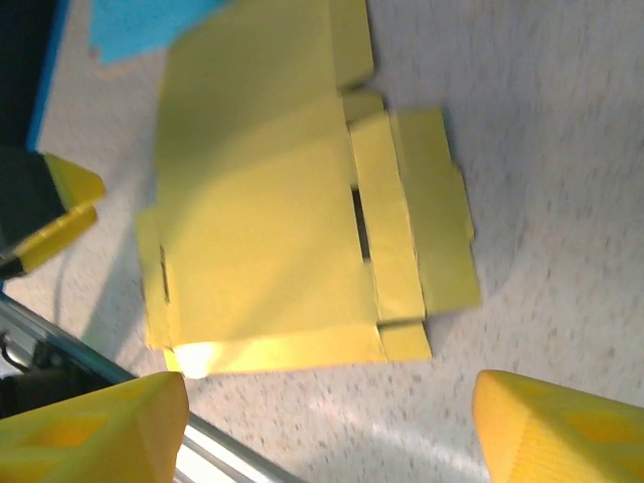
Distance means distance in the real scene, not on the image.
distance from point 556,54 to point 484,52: 41 millimetres.
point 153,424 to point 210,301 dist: 247 millimetres.
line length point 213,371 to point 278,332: 85 millimetres.
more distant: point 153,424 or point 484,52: Point 484,52.
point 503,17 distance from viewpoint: 244 millimetres.
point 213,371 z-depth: 329 millimetres.
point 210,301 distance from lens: 318 millimetres.
